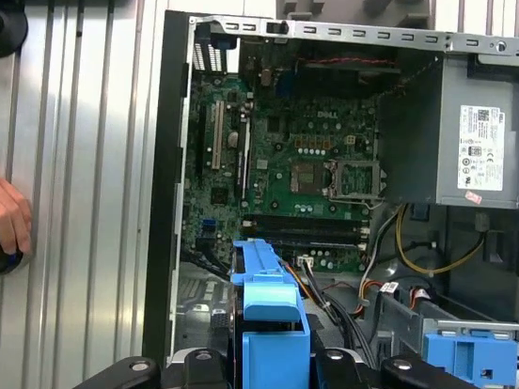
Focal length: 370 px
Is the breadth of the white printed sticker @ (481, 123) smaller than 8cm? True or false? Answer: true
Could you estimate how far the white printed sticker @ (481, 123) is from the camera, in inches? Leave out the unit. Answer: 13.5
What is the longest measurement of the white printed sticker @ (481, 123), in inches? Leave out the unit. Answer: 3.0
